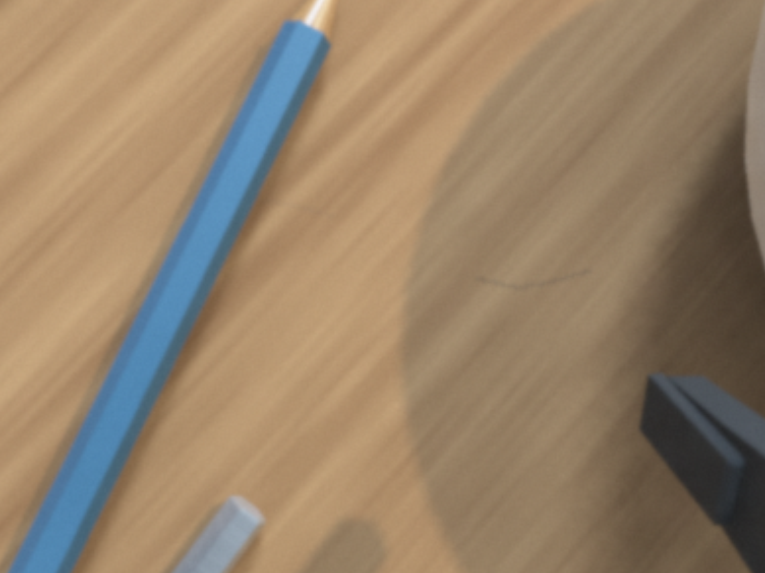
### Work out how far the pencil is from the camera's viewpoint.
roughly 0.114 m

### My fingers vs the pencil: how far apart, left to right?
0.018 m to the left

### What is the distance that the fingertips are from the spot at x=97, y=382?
roughly 0.041 m

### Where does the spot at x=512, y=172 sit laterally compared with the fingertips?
0.040 m to the right

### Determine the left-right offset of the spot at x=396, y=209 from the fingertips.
0.019 m to the right

